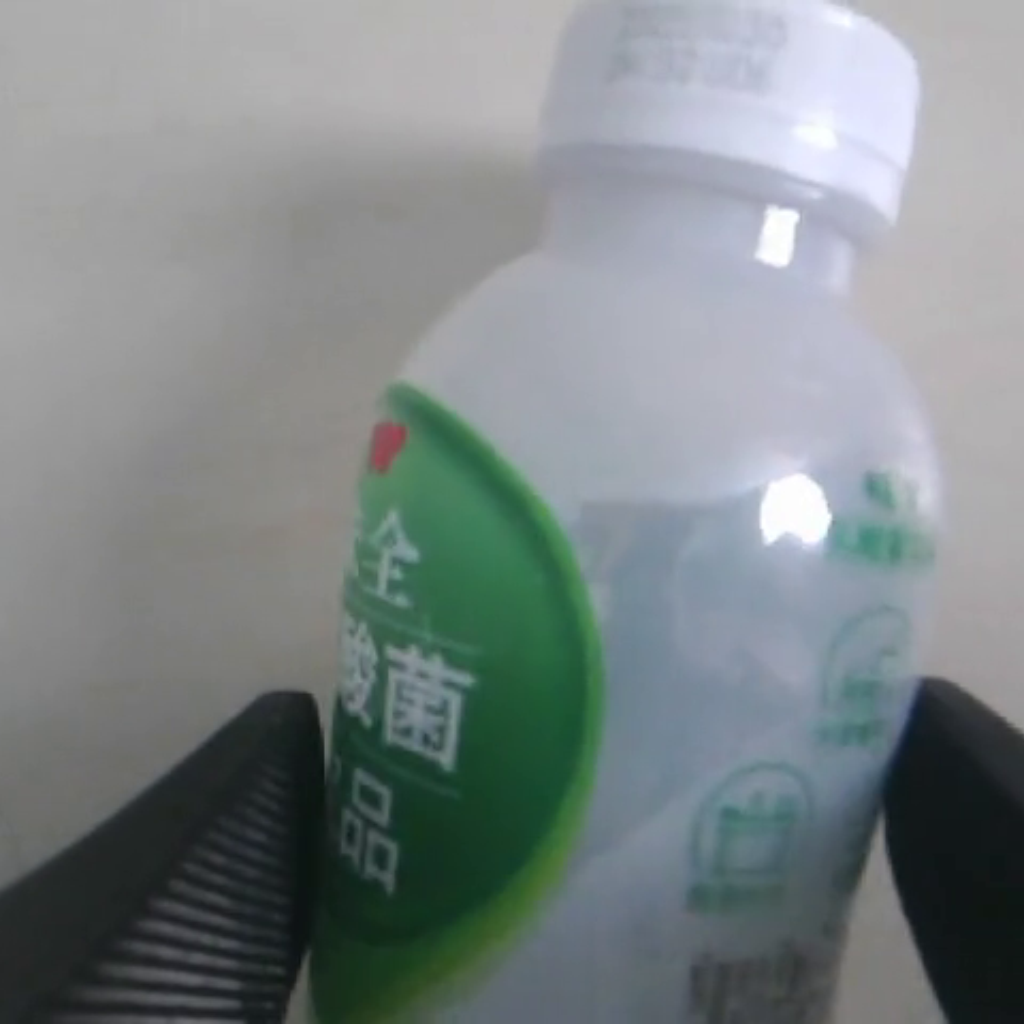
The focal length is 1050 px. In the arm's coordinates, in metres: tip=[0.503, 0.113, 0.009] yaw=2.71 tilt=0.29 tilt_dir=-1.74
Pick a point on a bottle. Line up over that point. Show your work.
Bottle: at (647, 523)
Spot straight below the gripper: (608, 765)
Gap right in the picture ~ 0.004 m
Gap up in the picture ~ 0.032 m
Picture right, in the arm's axes = (cos(yaw), sin(yaw)) = (cos(2.71), sin(2.71)) = (-0.908, 0.418)
Picture up, in the arm's axes = (-sin(yaw), cos(yaw)) = (-0.418, -0.908)
Move = gap right * picture right + gap up * picture up = 0.004 * (-0.908, 0.418) + 0.032 * (-0.418, -0.908) = (-0.017, -0.027) m
Target = tip + move = (0.503, 0.113) + (-0.017, -0.027) = (0.486, 0.086) m
Length of the move = sqrt((-0.017)**2 + (-0.027)**2) = 0.032 m
Lined up already (within 0.02 m)? 0.032 >= 0.02, so no
